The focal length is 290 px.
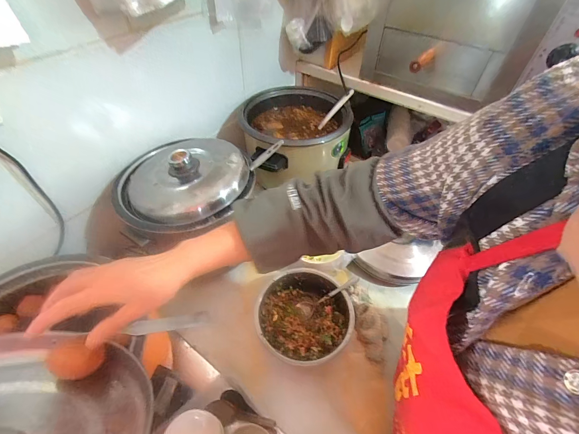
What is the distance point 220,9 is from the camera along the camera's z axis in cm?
68.7

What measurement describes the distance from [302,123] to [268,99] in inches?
5.40

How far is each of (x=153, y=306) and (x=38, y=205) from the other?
0.44 metres

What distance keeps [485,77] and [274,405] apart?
0.94 meters

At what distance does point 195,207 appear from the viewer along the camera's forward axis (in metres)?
0.56

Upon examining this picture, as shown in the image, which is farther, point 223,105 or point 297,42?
point 223,105

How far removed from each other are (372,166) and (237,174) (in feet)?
1.18

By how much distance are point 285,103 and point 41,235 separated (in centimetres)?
74.7

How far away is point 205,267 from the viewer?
1.155 ft

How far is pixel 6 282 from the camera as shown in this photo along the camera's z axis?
1.580ft

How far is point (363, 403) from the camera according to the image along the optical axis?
22.38 inches

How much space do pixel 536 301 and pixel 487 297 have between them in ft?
0.09

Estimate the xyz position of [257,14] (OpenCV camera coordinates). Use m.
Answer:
(-0.090, -0.563, 0.793)

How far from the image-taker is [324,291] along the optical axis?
693 millimetres

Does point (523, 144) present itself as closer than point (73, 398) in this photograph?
Yes

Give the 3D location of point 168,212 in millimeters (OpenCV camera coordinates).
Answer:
(-237, -8, 560)

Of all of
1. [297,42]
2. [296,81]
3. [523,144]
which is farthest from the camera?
[296,81]

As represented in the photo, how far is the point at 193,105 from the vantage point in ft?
3.04

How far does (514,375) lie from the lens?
18.9cm

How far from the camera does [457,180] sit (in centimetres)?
26.3

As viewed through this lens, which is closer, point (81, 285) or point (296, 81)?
point (81, 285)

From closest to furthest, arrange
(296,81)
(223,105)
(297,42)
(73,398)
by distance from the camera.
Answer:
(73,398) < (297,42) < (223,105) < (296,81)

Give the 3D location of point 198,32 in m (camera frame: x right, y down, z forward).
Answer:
(-0.219, -0.441, 0.683)
